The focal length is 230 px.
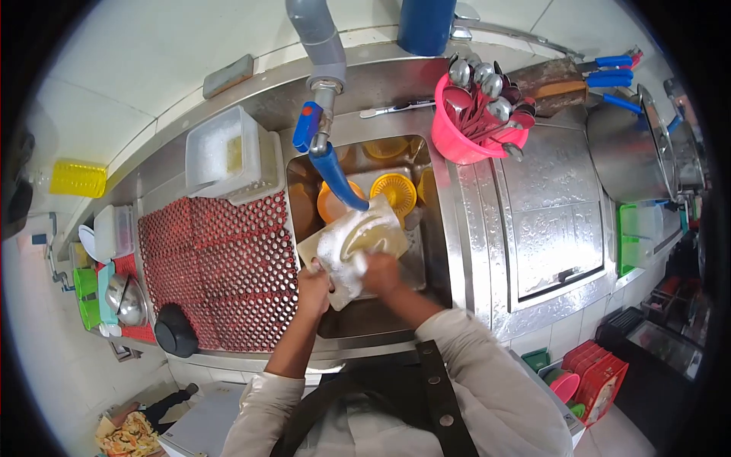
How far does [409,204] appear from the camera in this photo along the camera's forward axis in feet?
2.286

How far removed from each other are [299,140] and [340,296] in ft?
1.131

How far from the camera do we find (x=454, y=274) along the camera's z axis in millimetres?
453

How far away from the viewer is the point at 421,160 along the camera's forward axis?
0.585m

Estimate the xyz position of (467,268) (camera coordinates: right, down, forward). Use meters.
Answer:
(0.219, 0.043, 0.445)

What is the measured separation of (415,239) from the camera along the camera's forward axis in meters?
0.713

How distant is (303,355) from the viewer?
0.356 meters

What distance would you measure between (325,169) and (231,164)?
276 millimetres

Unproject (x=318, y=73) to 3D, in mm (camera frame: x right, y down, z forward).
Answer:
(-34, -139, 145)

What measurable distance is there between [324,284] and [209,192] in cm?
27.2

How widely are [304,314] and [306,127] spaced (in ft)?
0.987

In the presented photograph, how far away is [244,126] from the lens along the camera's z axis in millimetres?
303

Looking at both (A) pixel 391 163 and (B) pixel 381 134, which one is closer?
(B) pixel 381 134

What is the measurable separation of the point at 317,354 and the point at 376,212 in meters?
0.364

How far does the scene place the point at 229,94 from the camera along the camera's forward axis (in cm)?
29.2

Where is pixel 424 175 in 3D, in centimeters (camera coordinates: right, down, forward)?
(17.6, -20.1, 61.4)

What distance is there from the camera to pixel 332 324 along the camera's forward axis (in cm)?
54.9

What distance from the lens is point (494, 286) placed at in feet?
1.432

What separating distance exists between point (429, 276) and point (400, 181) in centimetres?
30.5
